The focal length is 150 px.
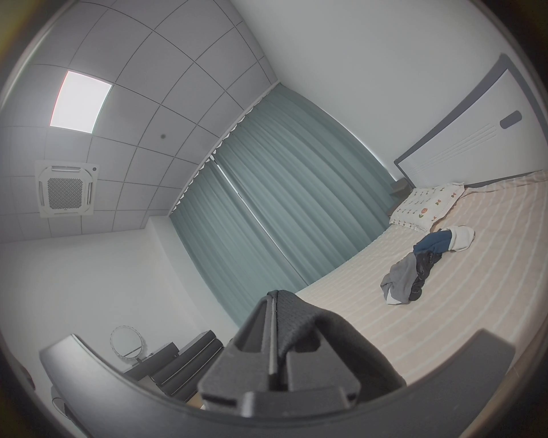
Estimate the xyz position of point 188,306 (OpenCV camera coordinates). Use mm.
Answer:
(-1462, 1506, 2086)

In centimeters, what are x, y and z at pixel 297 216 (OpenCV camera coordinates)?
(29.7, -2.9, 186.8)

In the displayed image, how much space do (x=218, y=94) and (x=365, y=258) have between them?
2.520m

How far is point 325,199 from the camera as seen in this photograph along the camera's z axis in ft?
5.692

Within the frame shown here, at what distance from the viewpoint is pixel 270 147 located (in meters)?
1.951

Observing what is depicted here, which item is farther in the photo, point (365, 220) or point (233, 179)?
point (233, 179)

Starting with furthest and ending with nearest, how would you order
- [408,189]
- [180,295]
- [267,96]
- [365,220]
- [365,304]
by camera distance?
[180,295] → [267,96] → [365,220] → [408,189] → [365,304]

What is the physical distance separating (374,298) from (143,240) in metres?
3.546

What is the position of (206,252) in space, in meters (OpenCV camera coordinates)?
(-1.187, 0.584, 2.439)

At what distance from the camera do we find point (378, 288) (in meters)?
0.664

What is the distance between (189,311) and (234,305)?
0.793 meters

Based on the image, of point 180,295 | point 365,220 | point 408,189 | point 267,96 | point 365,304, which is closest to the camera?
point 365,304

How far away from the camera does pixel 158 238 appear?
230.8 cm

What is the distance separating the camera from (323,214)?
1.751 m

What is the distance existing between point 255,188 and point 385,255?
1.714m

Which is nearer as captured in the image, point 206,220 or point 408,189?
point 408,189

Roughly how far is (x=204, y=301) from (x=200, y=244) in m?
1.021

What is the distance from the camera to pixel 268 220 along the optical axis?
78.98 inches

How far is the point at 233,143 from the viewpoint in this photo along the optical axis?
217.0 centimetres

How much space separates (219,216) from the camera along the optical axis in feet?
7.532

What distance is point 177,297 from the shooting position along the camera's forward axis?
84.01 inches

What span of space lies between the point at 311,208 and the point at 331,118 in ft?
4.074
